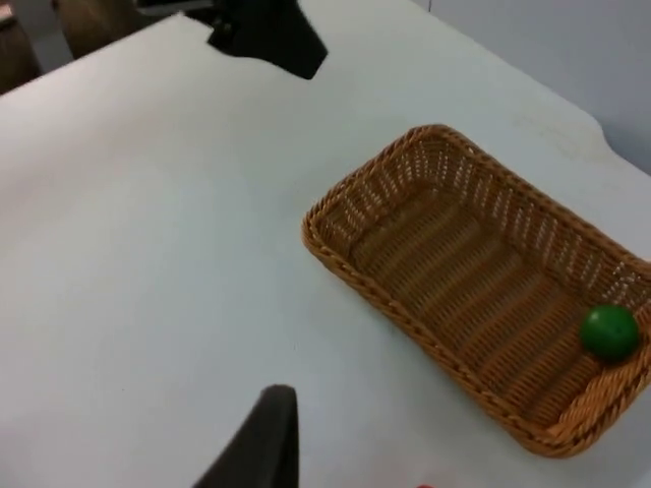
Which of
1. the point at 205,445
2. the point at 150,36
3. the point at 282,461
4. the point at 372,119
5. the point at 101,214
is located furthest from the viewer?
the point at 150,36

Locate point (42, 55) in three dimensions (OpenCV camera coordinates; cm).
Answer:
(-52.1, -38.1, 115.5)

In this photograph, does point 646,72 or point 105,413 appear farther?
point 646,72

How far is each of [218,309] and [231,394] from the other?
86 millimetres

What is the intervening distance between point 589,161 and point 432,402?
34.3 centimetres

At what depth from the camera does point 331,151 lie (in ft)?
2.263

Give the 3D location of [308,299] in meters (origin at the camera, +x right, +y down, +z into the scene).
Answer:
(-0.015, 0.035, 0.576)

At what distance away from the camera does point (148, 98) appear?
741mm

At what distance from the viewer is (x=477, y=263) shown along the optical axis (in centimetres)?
58.1

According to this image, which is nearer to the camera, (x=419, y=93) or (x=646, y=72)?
(x=646, y=72)

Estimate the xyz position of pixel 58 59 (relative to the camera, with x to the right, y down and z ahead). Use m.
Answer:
(-0.501, -0.382, 1.180)

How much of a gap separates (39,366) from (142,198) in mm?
200

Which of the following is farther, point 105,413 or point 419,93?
point 419,93

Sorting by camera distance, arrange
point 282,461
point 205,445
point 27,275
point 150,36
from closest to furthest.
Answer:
point 282,461, point 205,445, point 27,275, point 150,36

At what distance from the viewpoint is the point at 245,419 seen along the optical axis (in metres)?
0.508

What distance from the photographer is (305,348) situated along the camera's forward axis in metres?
0.547

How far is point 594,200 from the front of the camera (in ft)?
2.125

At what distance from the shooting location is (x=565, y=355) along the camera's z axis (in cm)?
52.5

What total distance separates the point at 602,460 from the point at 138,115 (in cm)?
59.0

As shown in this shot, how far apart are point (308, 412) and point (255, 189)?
0.835 ft

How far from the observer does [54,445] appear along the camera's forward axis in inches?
19.55

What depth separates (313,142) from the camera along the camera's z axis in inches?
27.49

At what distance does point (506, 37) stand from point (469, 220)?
289 millimetres
